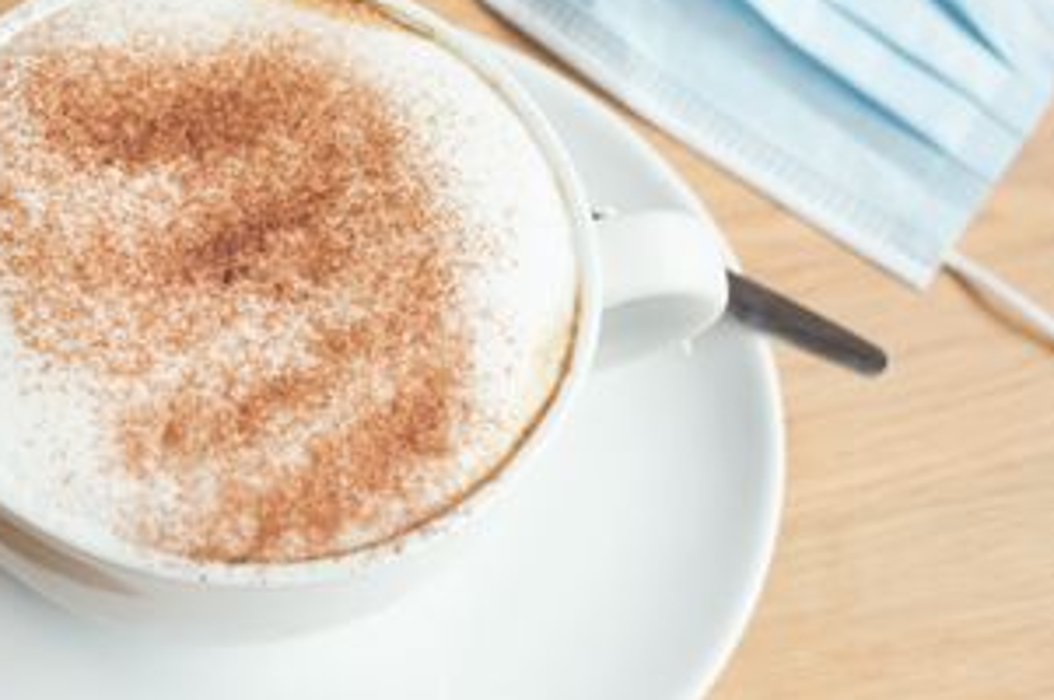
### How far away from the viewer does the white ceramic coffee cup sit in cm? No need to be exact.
Around 42 centimetres.

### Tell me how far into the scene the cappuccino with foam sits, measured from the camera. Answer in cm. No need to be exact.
Close to 44 centimetres.

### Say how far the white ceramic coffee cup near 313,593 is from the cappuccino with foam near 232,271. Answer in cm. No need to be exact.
Around 6 centimetres.

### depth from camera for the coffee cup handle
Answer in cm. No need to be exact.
Looks like 46 centimetres.

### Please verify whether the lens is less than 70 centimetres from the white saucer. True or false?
True.

